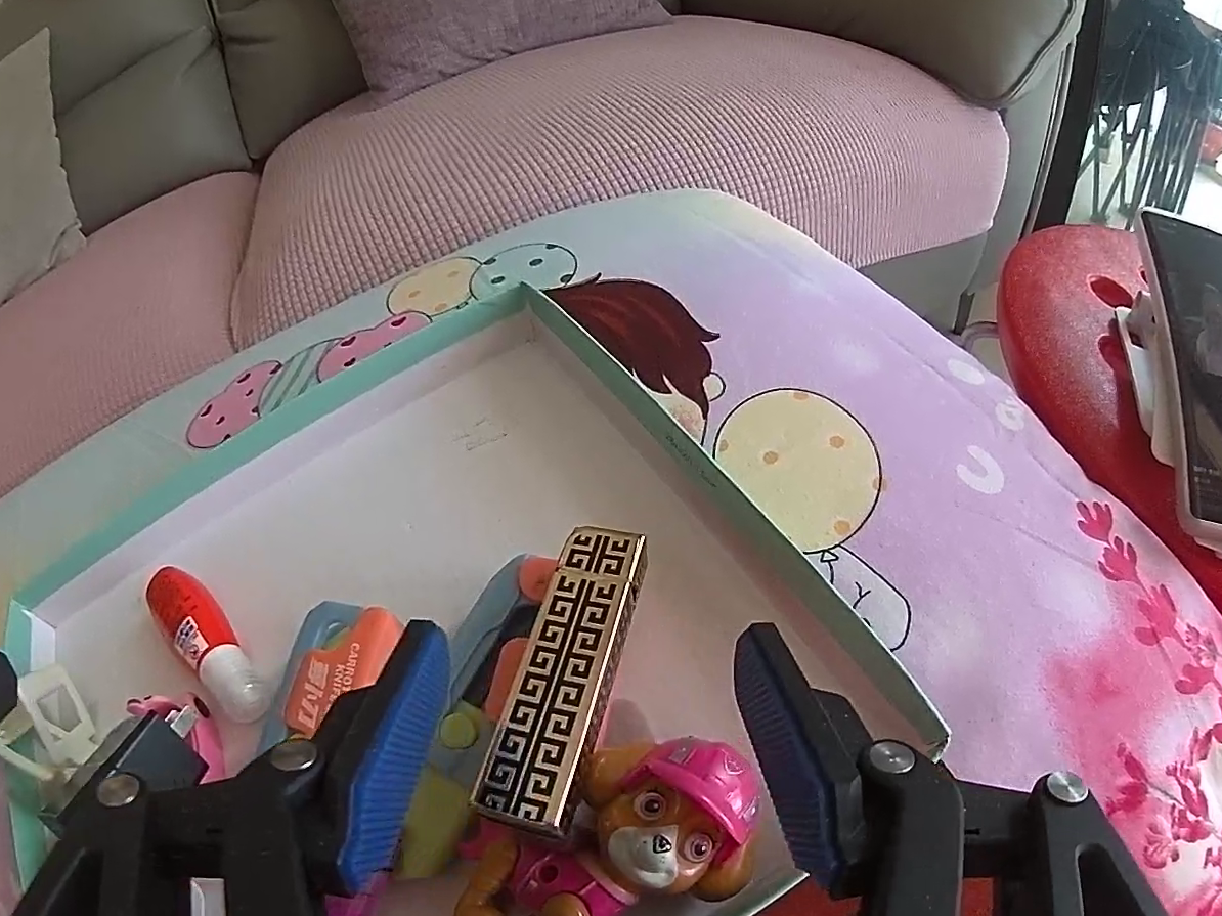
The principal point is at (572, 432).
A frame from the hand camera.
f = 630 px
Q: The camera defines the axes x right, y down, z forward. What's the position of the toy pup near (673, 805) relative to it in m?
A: (0.020, 0.076, 0.127)
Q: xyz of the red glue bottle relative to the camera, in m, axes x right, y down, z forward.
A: (-0.147, 0.051, 0.193)
